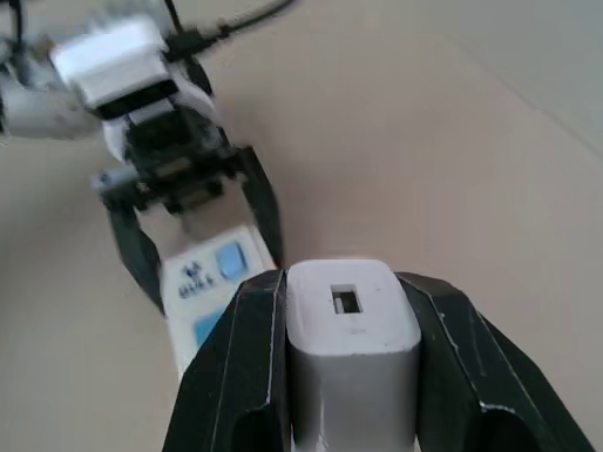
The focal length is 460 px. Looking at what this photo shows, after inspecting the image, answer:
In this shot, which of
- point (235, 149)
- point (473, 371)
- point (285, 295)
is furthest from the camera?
point (235, 149)

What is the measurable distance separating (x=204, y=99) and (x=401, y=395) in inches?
8.46

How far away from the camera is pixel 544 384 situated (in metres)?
0.06

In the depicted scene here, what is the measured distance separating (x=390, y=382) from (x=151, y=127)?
0.664 ft

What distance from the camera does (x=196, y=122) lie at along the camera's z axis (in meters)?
0.25

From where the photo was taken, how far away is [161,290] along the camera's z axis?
0.24 m

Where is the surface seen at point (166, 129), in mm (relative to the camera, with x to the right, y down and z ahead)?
(-70, -49, 239)

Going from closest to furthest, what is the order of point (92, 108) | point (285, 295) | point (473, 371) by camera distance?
point (473, 371) < point (285, 295) < point (92, 108)

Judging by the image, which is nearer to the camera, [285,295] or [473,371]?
[473,371]

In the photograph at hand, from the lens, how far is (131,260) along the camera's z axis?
0.25m

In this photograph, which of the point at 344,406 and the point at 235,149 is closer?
the point at 344,406

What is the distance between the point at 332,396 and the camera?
73 millimetres

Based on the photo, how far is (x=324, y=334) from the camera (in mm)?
75

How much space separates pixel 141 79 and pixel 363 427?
0.18 m

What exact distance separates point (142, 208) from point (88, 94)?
0.265ft

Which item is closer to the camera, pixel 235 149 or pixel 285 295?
pixel 285 295

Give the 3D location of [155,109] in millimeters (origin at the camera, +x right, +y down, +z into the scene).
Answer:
(-73, -58, 234)

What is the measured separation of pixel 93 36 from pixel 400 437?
0.667 ft

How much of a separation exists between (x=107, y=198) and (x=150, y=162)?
0.135ft

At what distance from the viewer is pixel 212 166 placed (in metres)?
0.27

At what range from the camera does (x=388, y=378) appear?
0.07 meters

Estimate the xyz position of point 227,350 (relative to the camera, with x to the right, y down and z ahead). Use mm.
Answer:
(-11, 18, 66)

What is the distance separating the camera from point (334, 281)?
0.293ft
